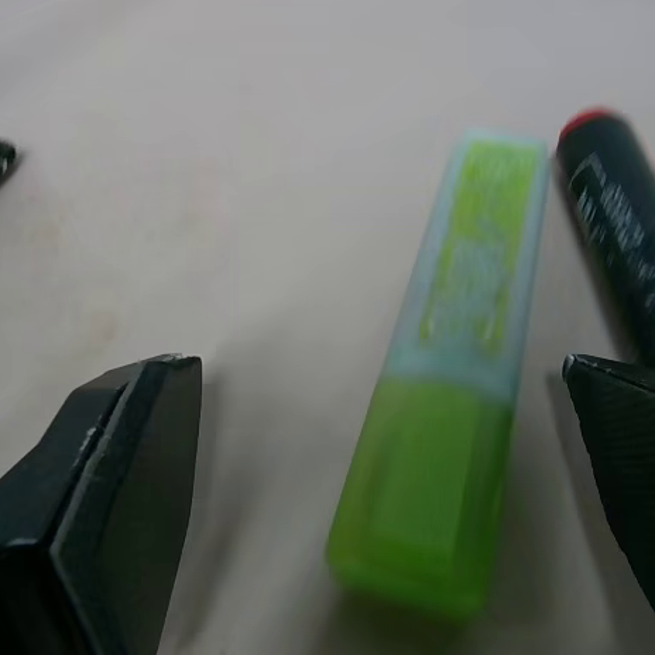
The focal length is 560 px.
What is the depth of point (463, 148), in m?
0.124
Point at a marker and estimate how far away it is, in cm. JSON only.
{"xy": [645, 261], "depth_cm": 10.8}
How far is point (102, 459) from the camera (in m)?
0.063
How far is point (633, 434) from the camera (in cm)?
7.7
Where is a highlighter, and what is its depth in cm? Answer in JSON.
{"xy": [449, 403], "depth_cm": 8.7}
